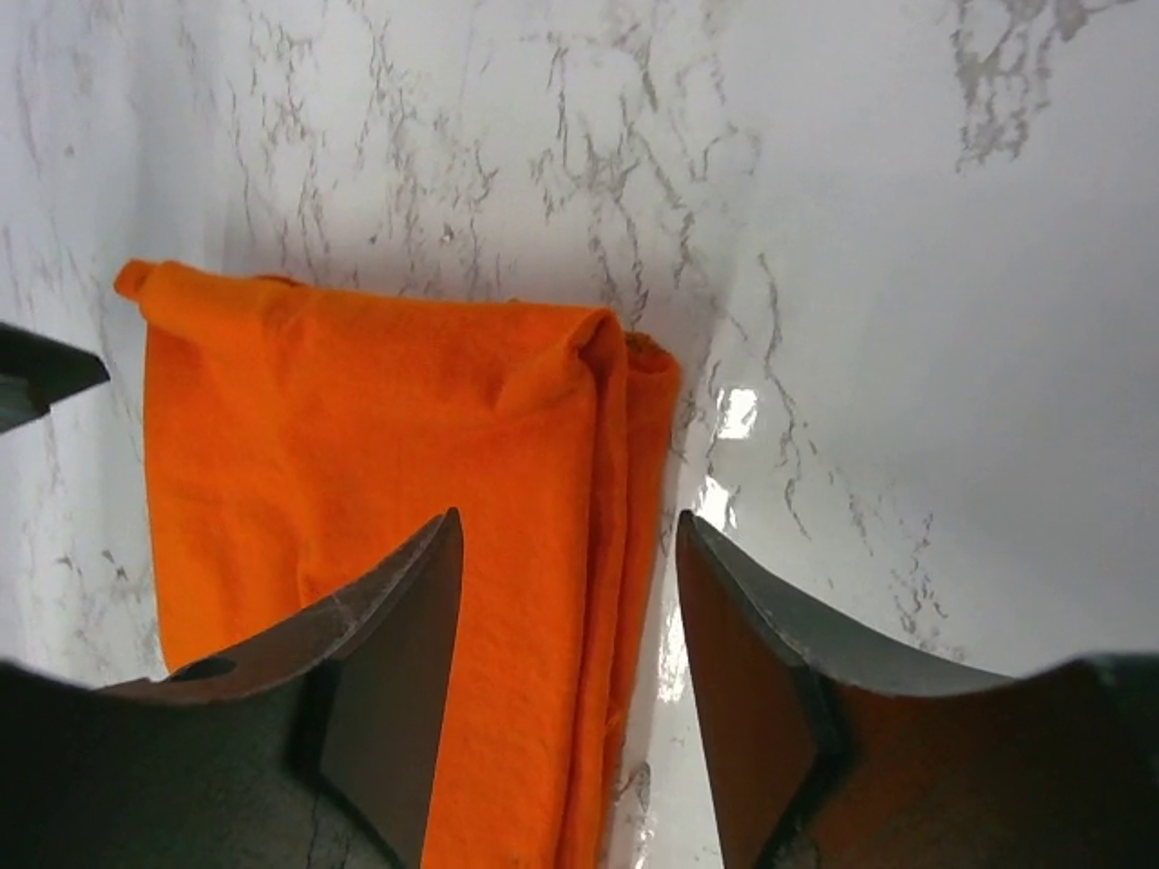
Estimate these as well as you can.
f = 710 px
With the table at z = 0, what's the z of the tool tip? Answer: 0.054 m
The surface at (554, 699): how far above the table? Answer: 0.024 m
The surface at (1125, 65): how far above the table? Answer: 0.000 m
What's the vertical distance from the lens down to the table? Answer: 0.173 m
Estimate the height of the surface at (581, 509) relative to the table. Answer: 0.026 m
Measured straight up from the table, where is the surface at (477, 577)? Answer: 0.025 m
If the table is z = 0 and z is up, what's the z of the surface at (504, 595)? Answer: 0.025 m
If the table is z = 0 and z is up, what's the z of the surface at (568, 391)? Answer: 0.034 m
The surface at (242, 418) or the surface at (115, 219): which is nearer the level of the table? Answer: The surface at (115, 219)
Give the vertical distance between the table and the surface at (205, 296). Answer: 0.046 m
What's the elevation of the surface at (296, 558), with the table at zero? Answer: 0.028 m
